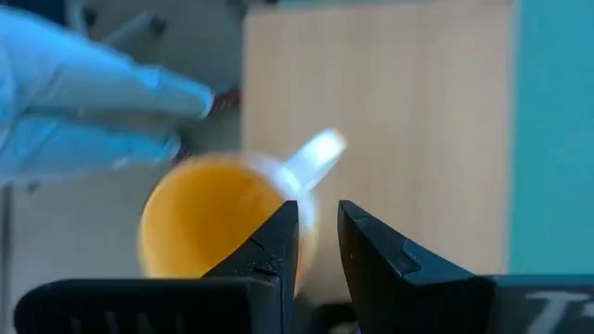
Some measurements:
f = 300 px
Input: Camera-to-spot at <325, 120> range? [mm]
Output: roughly 231 millimetres
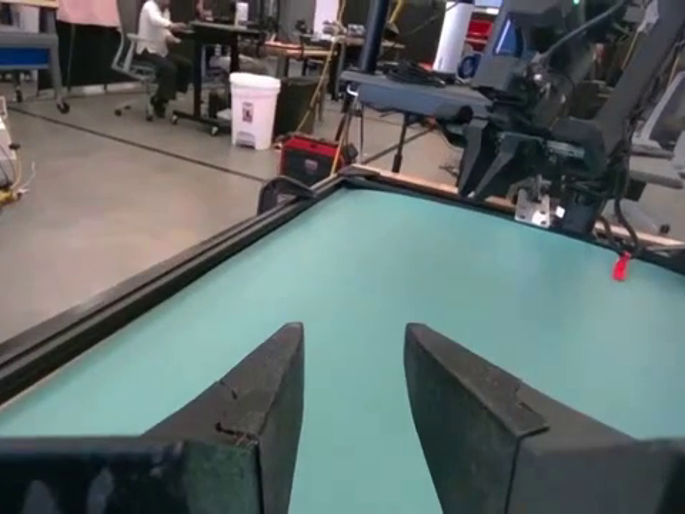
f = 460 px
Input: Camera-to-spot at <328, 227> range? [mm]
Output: roughly 616 millimetres
